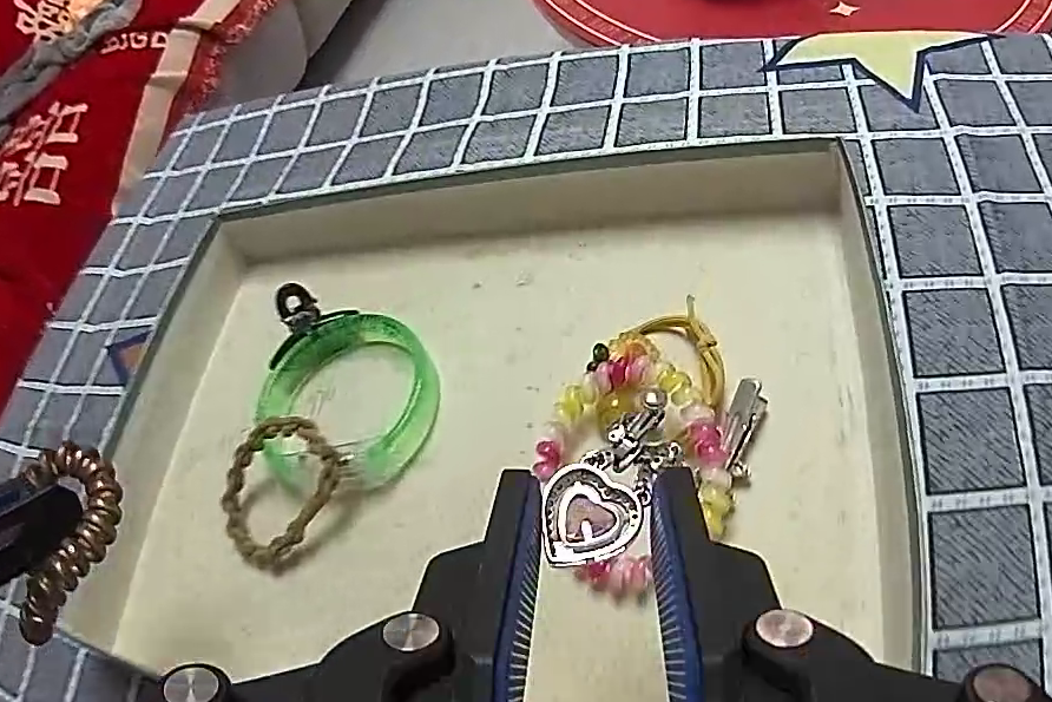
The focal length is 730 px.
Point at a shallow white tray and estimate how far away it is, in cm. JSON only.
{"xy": [507, 269], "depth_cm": 29.7}
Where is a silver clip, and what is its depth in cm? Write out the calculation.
Position in the image: (743, 419)
Edges: (730, 471), (755, 380)
Size in pixels = sqrt((755 - 730)**2 + (471 - 380)**2) = 94 px
True size ~ 3.0 cm
Depth = focal length * true size / size in pixels = 730 * 3.0 / 94 = 23.3 cm
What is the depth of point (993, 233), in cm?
25.5
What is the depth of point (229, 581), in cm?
23.6
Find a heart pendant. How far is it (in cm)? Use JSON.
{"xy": [593, 519], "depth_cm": 13.5}
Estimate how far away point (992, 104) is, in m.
0.299
